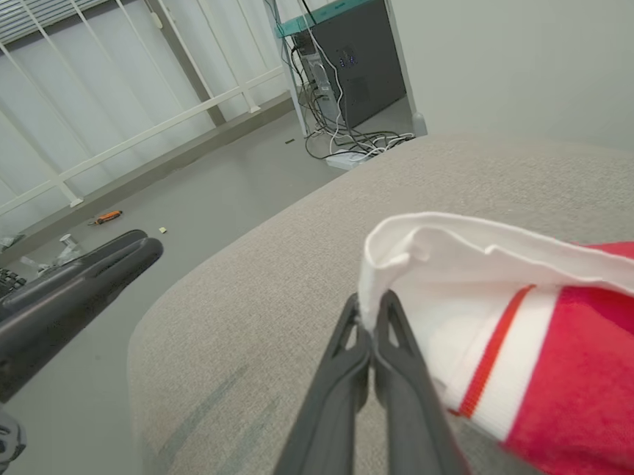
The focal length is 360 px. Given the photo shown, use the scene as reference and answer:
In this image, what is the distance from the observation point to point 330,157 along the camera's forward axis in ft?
5.392

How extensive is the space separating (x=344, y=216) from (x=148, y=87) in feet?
6.801

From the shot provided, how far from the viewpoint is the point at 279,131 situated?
2145 millimetres

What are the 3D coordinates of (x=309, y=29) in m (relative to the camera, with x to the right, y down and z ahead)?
(-0.023, -0.757, 1.399)

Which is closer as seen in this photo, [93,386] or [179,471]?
[179,471]

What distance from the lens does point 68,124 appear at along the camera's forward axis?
6.533 ft

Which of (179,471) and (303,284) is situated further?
(303,284)

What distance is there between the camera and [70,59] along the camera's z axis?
6.285ft

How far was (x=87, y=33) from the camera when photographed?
1.903 metres

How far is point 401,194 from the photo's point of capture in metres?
0.380

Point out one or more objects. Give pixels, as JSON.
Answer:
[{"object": "white hem", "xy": [484, 248]}]

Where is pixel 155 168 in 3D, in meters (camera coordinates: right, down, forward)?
(-0.879, -0.373, 2.162)

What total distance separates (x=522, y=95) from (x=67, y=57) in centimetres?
207.5

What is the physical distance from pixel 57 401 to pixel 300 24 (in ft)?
4.672

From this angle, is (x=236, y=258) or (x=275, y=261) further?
(x=236, y=258)

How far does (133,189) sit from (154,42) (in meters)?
0.764

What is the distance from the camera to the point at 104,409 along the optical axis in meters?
0.878

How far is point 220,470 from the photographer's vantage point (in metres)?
0.216
